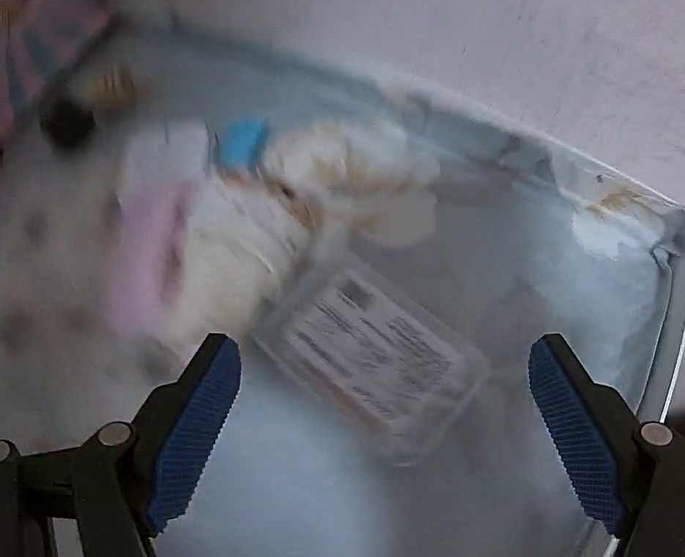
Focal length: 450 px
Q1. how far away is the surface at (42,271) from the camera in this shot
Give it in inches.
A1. 9.0 in

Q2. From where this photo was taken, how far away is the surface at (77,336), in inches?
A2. 8.4 in

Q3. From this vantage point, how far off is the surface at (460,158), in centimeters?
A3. 23.2 cm

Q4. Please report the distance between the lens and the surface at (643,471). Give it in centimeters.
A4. 6.3 cm

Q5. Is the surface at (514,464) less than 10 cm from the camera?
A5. no

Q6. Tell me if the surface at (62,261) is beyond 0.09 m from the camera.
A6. yes

